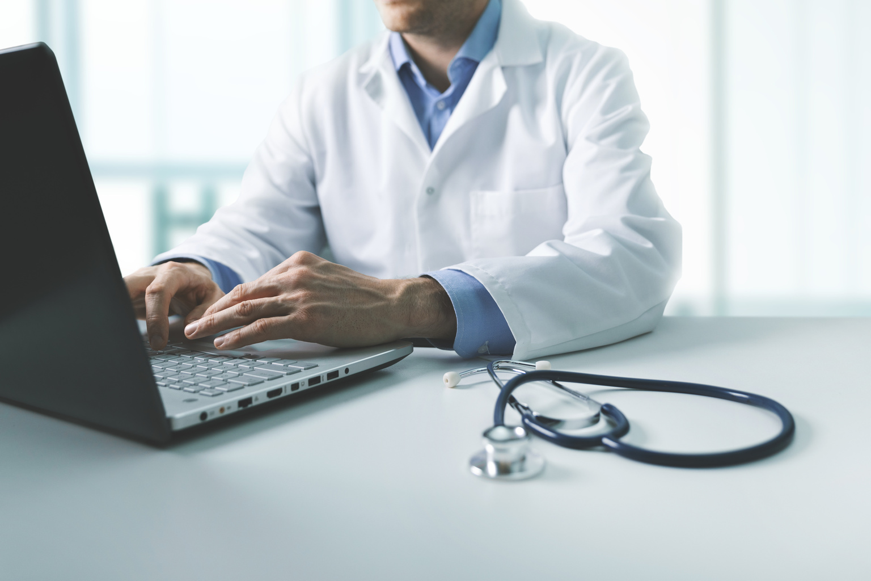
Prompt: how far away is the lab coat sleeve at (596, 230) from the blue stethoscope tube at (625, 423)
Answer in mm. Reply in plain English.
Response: Straight-line distance, the blue stethoscope tube at (625, 423) to the lab coat sleeve at (596, 230): 417 mm.

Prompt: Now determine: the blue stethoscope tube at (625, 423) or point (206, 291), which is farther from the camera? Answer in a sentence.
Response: Of the blue stethoscope tube at (625, 423) and point (206, 291), the one with the larger depth is point (206, 291).

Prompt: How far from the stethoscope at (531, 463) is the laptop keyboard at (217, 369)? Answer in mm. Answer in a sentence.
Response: The laptop keyboard at (217, 369) and the stethoscope at (531, 463) sit about 289 mm from each other.

